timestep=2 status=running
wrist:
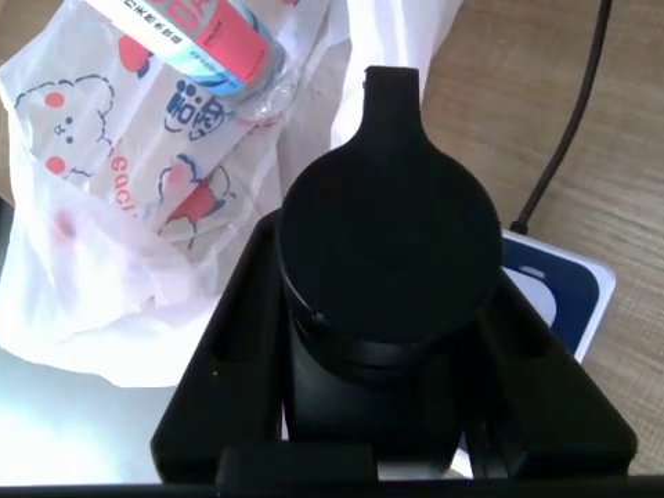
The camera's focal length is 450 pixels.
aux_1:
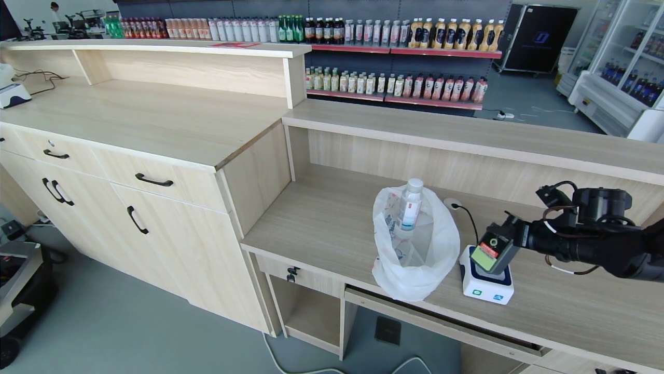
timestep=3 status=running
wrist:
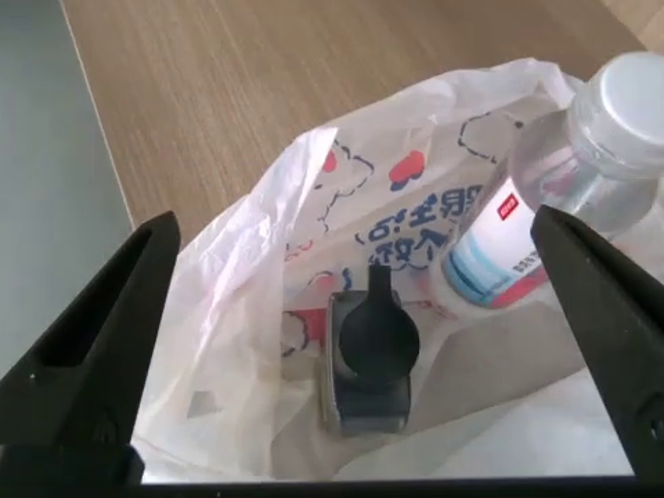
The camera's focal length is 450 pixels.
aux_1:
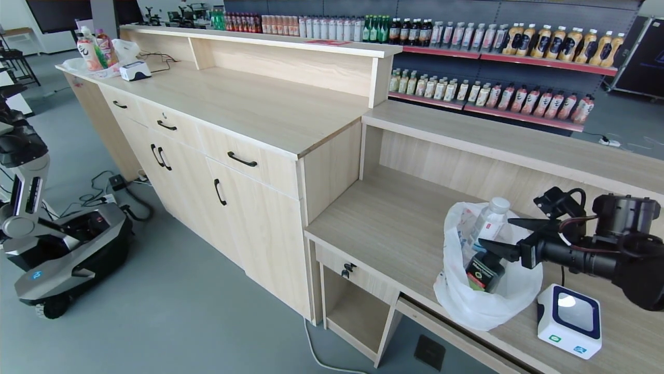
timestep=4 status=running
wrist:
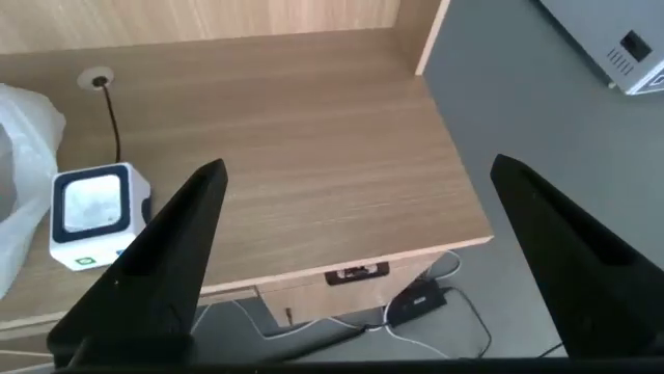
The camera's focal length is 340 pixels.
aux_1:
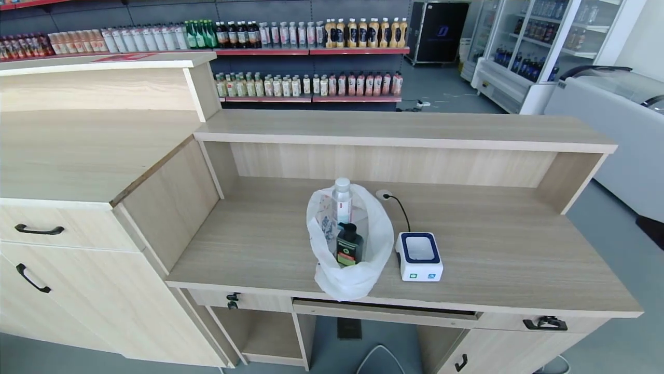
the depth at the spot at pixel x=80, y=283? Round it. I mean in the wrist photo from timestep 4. 0.42 m.
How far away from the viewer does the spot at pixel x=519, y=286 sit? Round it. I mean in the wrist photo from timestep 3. 0.24 m.
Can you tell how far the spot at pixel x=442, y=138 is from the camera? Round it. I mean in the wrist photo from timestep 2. 0.26 m.
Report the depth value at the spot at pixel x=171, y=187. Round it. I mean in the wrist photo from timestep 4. 0.47 m.
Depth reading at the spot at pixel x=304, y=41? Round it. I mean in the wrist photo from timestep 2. 0.33 m.
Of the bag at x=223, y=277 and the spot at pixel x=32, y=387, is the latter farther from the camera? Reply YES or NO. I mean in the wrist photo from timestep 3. NO.
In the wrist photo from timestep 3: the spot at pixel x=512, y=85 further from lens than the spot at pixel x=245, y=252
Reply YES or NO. YES.
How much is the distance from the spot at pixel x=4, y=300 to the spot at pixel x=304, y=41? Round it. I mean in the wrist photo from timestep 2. 0.27 m.
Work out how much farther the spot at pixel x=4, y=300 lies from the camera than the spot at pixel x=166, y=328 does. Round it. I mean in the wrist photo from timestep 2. 0.04 m.
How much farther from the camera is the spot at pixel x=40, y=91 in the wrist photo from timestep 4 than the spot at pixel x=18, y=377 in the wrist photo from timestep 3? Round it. 0.45 m.
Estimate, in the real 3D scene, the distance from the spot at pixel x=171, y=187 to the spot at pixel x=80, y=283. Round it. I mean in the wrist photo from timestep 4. 0.16 m.
